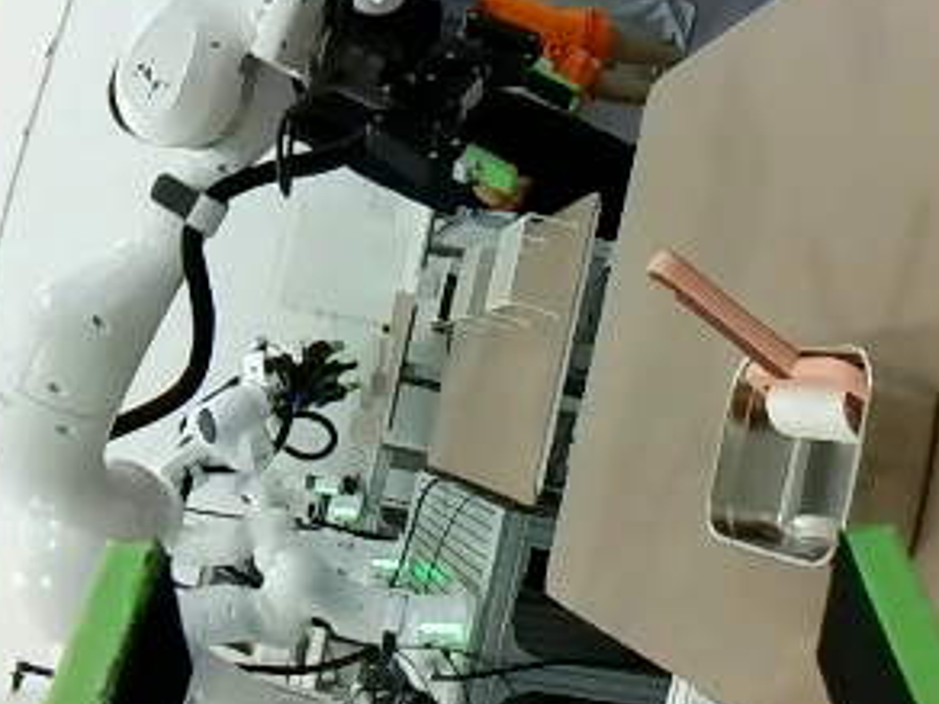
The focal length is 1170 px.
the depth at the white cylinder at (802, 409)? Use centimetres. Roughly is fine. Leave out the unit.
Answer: 70
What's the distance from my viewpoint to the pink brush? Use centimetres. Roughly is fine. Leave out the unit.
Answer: 69
